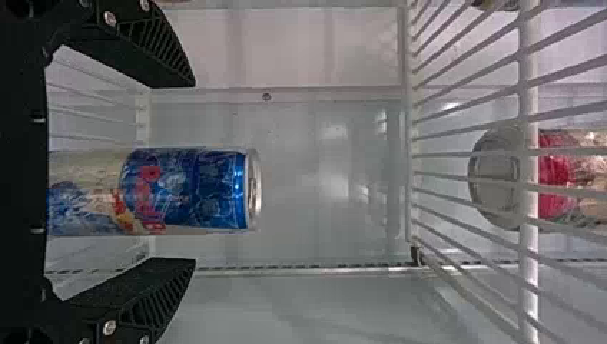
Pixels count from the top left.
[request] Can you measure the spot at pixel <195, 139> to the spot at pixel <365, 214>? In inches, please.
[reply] 7.9 in
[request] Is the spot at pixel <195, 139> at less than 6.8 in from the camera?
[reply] no
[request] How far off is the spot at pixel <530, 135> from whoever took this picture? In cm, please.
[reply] 15.6 cm
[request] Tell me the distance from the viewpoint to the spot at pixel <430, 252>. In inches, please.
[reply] 12.0 in
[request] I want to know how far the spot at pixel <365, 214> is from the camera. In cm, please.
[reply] 34.0 cm
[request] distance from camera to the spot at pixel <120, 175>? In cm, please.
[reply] 16.6 cm
